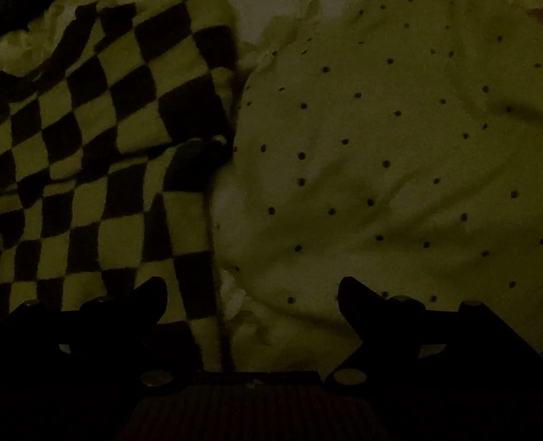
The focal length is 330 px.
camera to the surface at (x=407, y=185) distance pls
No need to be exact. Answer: 17 cm
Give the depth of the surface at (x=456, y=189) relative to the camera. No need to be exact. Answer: 16 cm
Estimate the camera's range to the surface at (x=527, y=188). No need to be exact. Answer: 13 cm
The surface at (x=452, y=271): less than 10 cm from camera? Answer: no
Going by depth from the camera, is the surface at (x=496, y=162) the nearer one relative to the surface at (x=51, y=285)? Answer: yes
